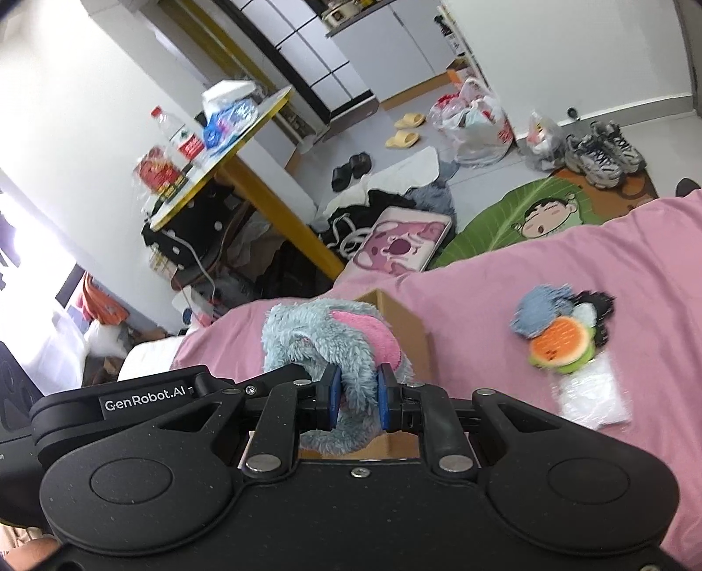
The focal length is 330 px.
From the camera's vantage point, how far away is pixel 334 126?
2653 mm

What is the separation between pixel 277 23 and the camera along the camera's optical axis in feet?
6.629

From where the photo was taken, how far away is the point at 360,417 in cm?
12.7

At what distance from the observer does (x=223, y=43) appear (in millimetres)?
2106

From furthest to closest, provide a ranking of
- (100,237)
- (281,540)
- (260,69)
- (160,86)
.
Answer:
(260,69) > (100,237) > (160,86) > (281,540)

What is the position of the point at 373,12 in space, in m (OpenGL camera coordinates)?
(0.082, 1.828, -1.561)

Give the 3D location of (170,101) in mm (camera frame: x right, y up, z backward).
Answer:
(-838, 837, -1079)

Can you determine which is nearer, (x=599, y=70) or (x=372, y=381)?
(x=372, y=381)

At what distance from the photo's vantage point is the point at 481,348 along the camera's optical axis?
31.1 cm

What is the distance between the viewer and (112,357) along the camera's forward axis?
1835mm

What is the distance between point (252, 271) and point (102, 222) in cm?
79.5

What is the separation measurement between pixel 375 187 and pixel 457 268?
49.36 inches

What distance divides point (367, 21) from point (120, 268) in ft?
6.827

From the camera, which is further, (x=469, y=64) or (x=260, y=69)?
(x=260, y=69)

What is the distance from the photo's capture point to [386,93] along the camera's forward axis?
2.074m

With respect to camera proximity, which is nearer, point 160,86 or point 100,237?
point 160,86

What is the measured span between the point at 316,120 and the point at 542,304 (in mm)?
3010

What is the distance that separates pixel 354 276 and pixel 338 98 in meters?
2.304

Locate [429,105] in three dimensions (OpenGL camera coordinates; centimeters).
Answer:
(43.7, 117.7, -180.5)

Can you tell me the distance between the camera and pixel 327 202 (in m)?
1.777

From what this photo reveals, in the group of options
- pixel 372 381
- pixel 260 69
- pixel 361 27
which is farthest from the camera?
pixel 260 69

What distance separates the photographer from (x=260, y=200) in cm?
91.8

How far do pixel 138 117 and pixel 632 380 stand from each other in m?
1.748
